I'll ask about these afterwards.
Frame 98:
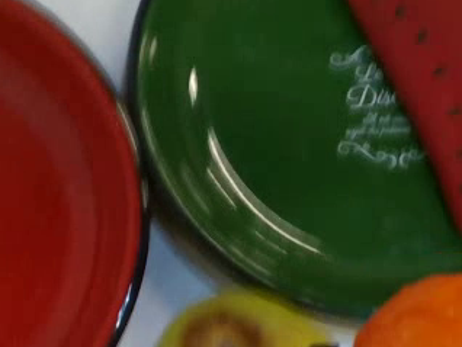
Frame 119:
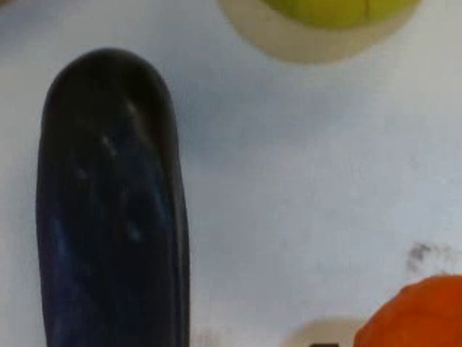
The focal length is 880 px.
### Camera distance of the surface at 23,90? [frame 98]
Its depth is about 39.4 cm.

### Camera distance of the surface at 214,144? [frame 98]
Roughly 39.8 cm from the viewpoint.

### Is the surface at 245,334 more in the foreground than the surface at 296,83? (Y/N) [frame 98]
Y

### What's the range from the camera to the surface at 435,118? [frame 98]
About 38.3 cm from the camera.

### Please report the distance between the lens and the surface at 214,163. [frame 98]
Close to 39.3 cm.

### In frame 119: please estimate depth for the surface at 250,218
Close to 27.3 cm.

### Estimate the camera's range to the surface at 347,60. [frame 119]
It's about 28.1 cm away.

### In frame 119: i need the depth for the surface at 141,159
23.8 cm.

